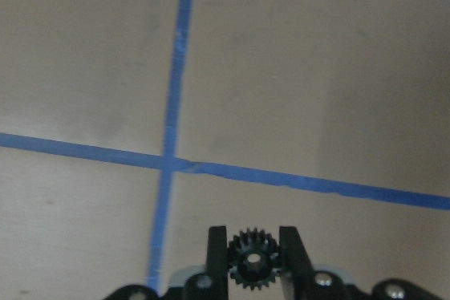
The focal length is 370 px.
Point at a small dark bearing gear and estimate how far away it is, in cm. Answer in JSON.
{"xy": [253, 252], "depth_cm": 13.6}
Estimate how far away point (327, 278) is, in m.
0.112
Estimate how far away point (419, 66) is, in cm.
27.1
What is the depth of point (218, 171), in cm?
27.2
